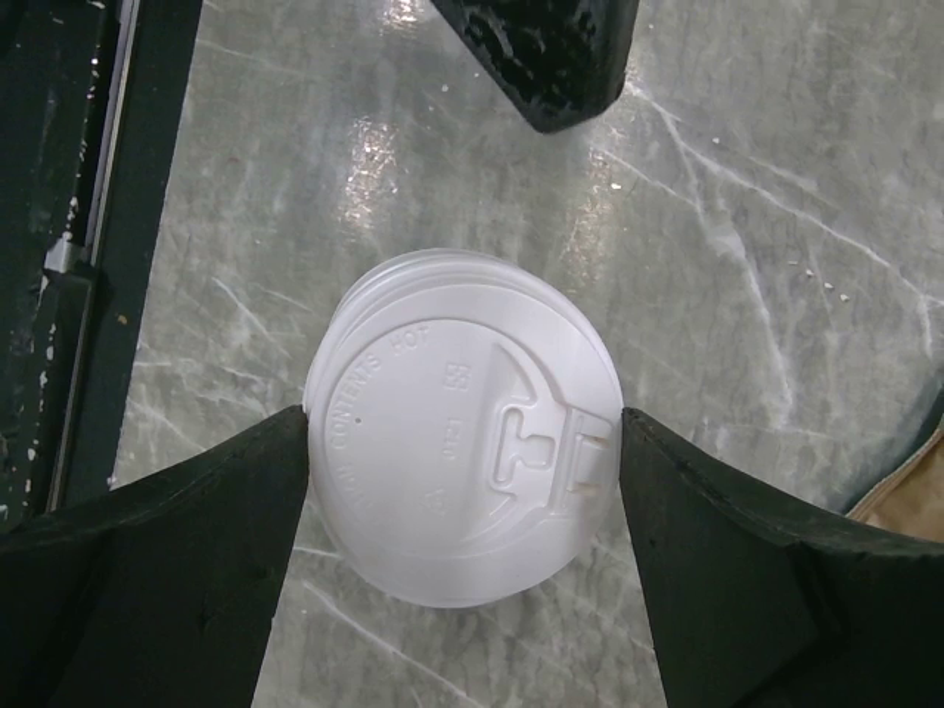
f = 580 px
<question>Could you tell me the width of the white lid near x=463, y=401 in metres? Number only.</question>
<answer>0.076</answer>
